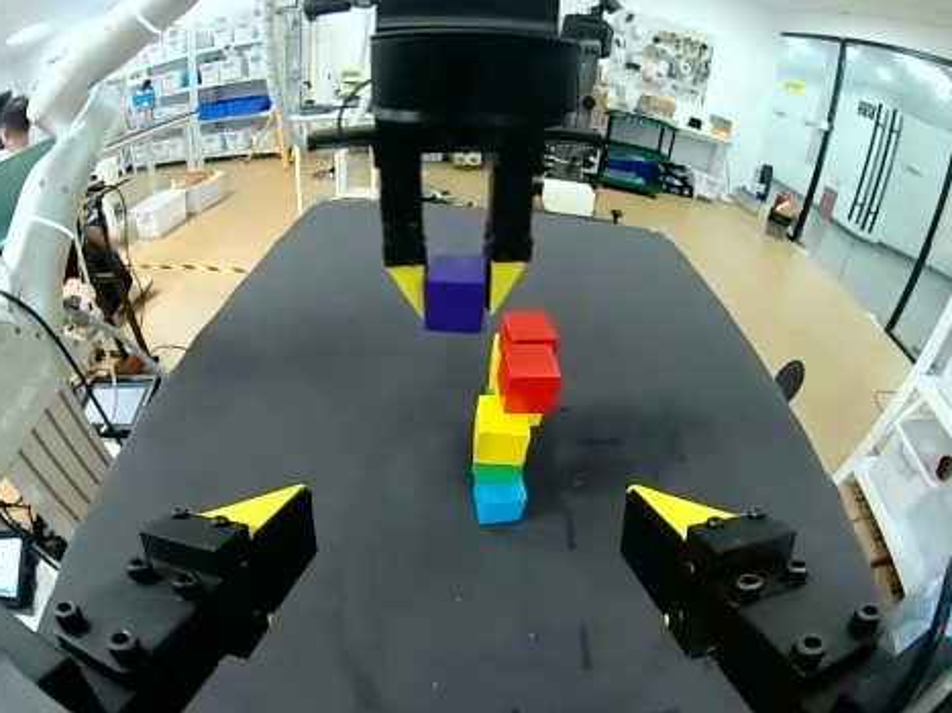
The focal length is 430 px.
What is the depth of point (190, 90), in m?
3.128
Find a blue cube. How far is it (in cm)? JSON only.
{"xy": [500, 500], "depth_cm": 27.0}
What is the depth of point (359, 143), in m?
0.174
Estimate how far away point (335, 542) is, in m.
0.257
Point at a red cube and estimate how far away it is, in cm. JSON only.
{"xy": [526, 371], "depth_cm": 23.9}
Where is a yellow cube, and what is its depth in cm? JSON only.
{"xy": [500, 432], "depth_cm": 24.2}
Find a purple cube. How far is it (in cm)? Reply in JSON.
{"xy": [455, 276], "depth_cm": 21.1}
